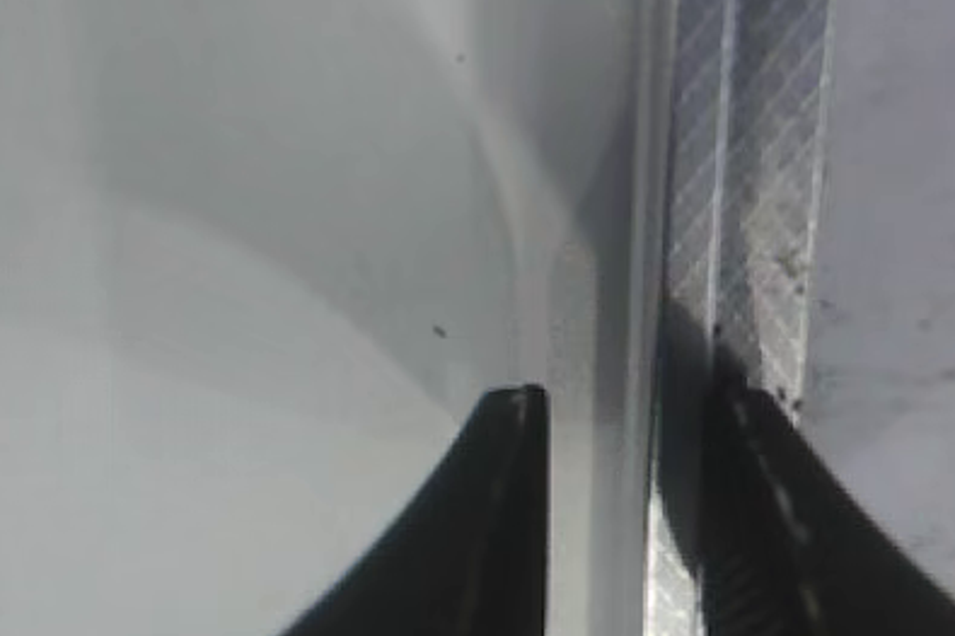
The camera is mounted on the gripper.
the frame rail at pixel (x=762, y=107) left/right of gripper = Right
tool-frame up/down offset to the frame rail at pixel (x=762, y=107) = Up by 4.1 cm
